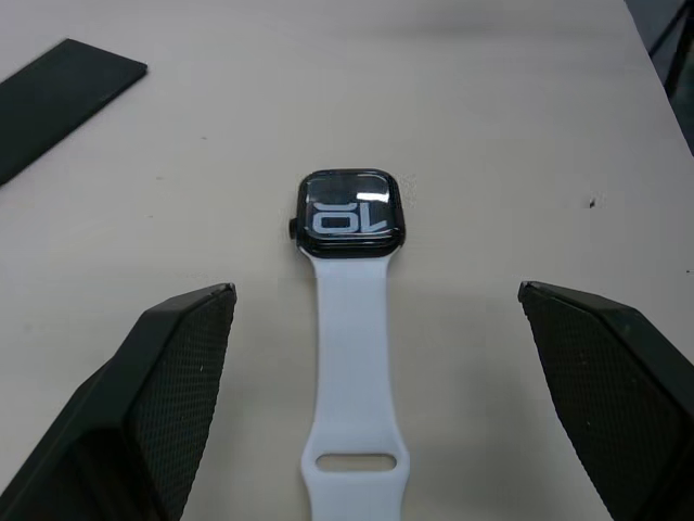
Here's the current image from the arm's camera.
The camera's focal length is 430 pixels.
1. how far away is the spot at pixel 261,473 from the camera in this shot
In cm, please.
10.8 cm.
2. Please estimate how far the spot at pixel 410,266 lies from the white strap seen at 352,392. In cm, please.
4.6 cm.
3. Of the watch seen at 348,208 and the white strap seen at 352,392, which has the smaller depth?
The white strap.
4. Let me know the depth of the spot at pixel 410,266. In cm, please.
14.4 cm.
5. Which object, the spot at pixel 293,253 or the spot at pixel 566,360, has more distance to the camera?
The spot at pixel 293,253.
